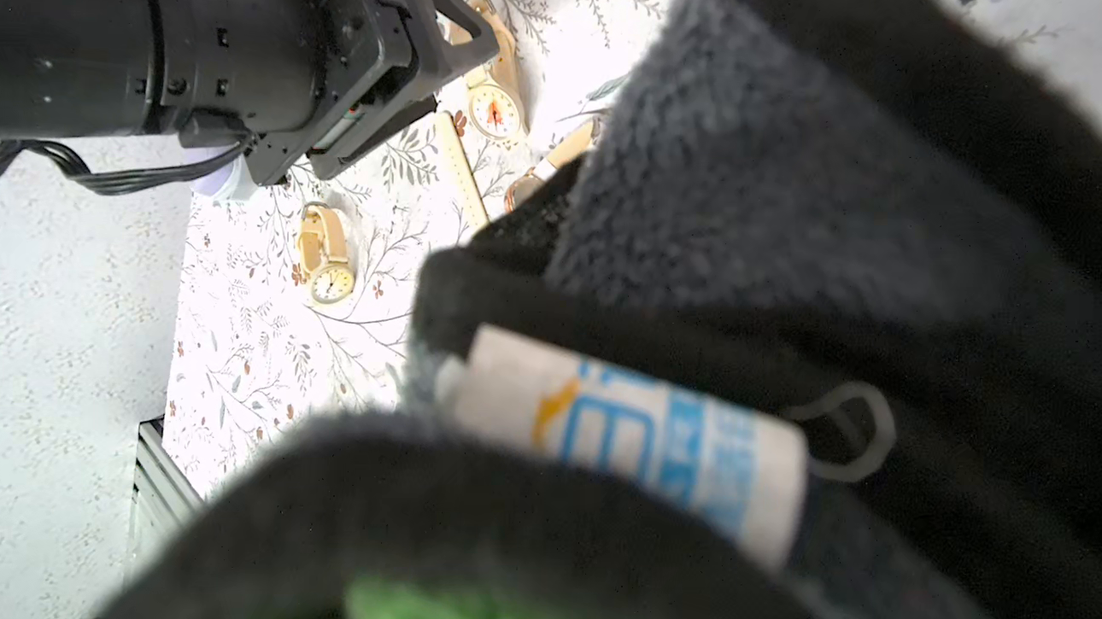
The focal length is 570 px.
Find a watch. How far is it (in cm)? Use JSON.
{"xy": [320, 240], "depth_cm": 44.0}
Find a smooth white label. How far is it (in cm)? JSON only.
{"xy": [542, 400], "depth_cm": 5.9}
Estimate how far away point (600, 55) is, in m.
0.29
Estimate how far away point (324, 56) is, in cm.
19.7
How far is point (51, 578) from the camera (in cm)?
65.7
